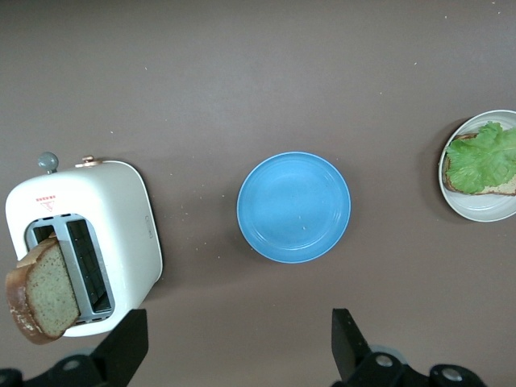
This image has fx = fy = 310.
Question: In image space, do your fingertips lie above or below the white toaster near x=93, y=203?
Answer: below

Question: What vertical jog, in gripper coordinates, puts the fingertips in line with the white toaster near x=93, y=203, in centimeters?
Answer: up: 3.4 cm

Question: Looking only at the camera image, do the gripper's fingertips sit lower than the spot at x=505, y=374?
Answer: no

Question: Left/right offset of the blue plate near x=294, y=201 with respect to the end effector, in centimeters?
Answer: right: 7.0 cm

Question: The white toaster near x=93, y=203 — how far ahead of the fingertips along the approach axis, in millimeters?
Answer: 227 mm

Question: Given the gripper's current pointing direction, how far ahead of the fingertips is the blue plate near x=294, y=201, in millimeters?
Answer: 394 mm

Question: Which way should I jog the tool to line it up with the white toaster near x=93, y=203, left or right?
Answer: left

